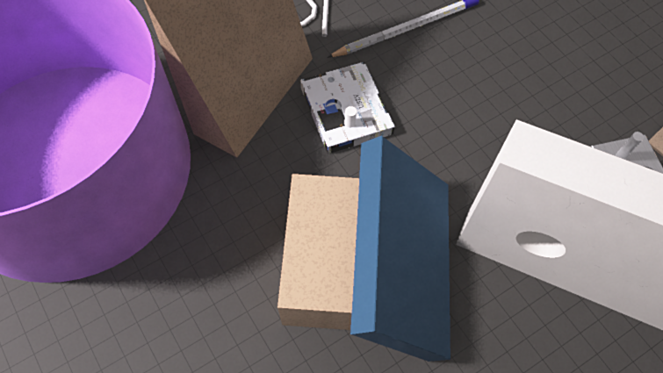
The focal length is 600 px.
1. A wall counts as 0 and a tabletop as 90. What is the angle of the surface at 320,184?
90 deg
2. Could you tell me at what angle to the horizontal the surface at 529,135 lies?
0 deg
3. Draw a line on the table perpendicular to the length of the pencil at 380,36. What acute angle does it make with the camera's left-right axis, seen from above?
63 deg
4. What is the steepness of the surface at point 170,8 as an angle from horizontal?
74 deg
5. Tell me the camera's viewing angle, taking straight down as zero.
27 deg
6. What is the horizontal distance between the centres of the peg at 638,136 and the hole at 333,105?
21 cm
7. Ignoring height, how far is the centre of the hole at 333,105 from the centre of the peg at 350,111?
2 cm
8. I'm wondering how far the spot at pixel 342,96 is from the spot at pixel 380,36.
7 cm
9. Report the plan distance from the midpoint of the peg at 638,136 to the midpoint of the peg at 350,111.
20 cm
